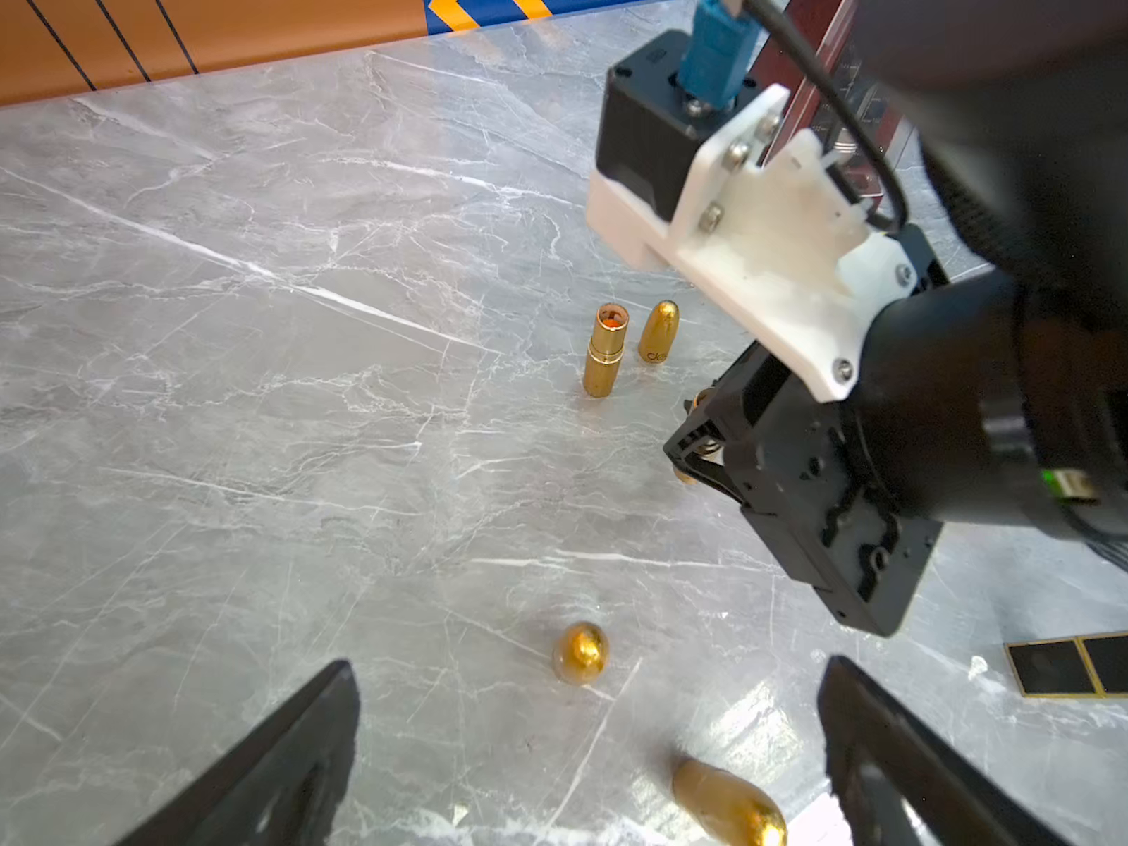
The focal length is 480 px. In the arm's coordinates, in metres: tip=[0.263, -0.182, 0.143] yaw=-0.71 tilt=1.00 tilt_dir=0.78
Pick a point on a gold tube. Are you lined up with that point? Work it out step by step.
Gold tube: pixel (609, 324)
Going straight down, the gripper lands at: (556, 697)
Error right in the image: about 0.017 m
Error up in the image: about 0.148 m
Image right, in the arm's axes = (cos(yaw), sin(yaw)) = (cos(-0.71), sin(-0.71)) = (0.758, -0.652)
Image up, in the arm's axes = (-sin(yaw), cos(yaw)) = (0.652, 0.758)
Move = error right * image right + error up * image up = 0.017 * (0.758, -0.652) + 0.148 * (0.652, 0.758) = (0.109, 0.101) m
New position = tip + move = (0.263, -0.182) + (0.109, 0.101) = (0.372, -0.081) m
Distance to move = sqrt(0.109^2 + 0.101^2) = 0.149 m
Lined up (within 0.02 m)? 0.149 >= 0.02, so no
